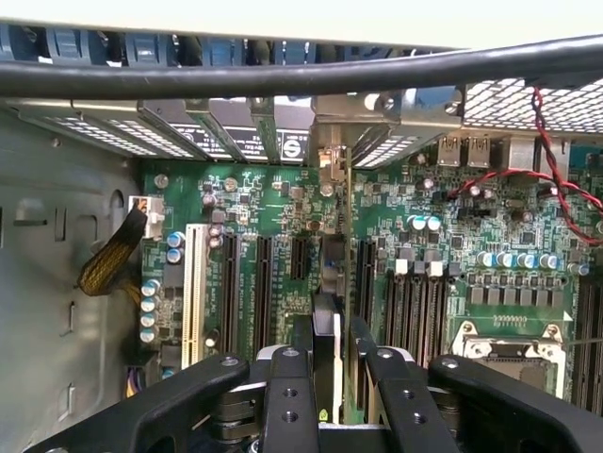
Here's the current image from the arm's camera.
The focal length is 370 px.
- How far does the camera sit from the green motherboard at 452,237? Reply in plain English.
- The distance from the camera to the green motherboard at 452,237 is 23.9 centimeters.
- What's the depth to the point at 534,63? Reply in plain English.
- In camera coordinates, the point at 534,63 has a depth of 7.9 centimeters.
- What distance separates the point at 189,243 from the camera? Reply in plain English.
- The camera depth at the point at 189,243 is 22.1 centimeters.
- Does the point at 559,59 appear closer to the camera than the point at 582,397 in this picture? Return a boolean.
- true
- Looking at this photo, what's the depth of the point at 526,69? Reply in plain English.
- The camera depth at the point at 526,69 is 8.0 centimeters.
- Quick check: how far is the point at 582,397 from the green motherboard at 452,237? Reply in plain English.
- Measured point to point, the point at 582,397 and the green motherboard at 452,237 are 14.0 centimeters apart.
